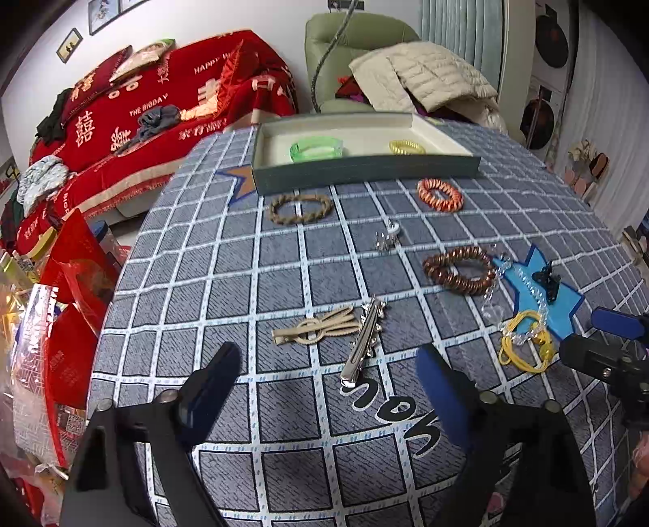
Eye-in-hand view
how far away is the point at [204, 285] from the camera in this shot
[inches] No need to be exact.
=> ~7 inches.
how far away is the point at [411, 387] from the camera in this shot
[inches] No need to be exact.
=> ~5 inches.
how far away is the point at [170, 352] from the camera in this shot
[inches] No need to be exact.
=> ~6 inches.
